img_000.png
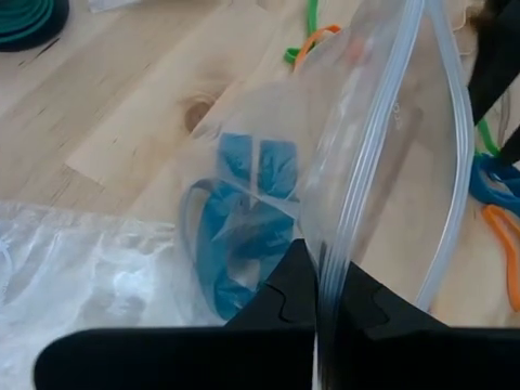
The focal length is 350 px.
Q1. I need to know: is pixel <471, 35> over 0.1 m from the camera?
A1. Yes.

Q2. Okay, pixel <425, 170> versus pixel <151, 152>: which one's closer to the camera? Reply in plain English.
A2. That would be pixel <151, 152>.

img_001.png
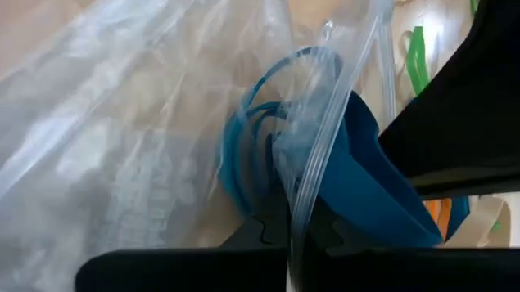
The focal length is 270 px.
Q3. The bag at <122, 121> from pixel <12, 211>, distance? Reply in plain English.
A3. roughly 0.039 m

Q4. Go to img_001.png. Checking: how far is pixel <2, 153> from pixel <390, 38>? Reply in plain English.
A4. Close to 0.236 m.

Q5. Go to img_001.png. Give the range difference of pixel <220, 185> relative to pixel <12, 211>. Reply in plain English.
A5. 0.036 m farther.

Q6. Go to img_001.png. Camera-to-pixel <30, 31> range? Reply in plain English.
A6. 0.083 m, roughly.

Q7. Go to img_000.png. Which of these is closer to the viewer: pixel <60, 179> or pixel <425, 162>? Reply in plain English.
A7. Pretty sure it's pixel <60, 179>.

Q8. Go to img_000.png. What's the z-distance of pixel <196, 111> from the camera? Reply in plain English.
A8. The camera is 0.227 m from pixel <196, 111>.

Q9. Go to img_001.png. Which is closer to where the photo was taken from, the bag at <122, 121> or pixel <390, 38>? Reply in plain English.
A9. I'd say the bag at <122, 121>.

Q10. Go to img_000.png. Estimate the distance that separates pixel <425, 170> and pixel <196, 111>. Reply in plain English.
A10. Approximately 0.166 m.

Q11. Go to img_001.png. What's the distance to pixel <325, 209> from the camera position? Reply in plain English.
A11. 0.078 m.

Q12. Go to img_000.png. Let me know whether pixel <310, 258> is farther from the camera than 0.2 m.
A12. No.

